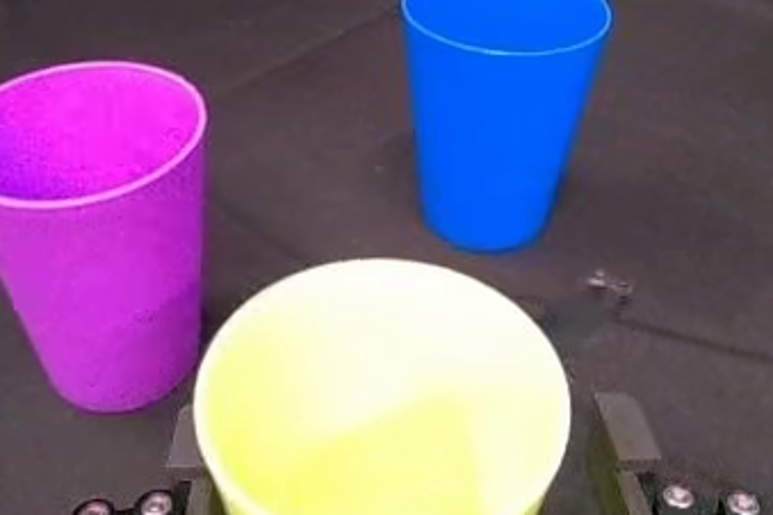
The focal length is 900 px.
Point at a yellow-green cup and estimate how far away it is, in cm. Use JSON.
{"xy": [384, 402], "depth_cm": 19.0}
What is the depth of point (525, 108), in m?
0.26
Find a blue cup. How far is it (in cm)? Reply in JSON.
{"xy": [521, 12], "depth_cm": 30.8}
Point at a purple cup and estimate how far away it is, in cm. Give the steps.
Location: (76, 162)
Opposite edges: (74, 64), (74, 404)
Size in the image = 404 - 64 = 340 px
Actual size: about 9.3 cm
Depth = focal length * actual size / size in the image = 900 * 9.3 / 340 = 24.6 cm
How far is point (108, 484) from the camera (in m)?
0.23
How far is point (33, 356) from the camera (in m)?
0.27
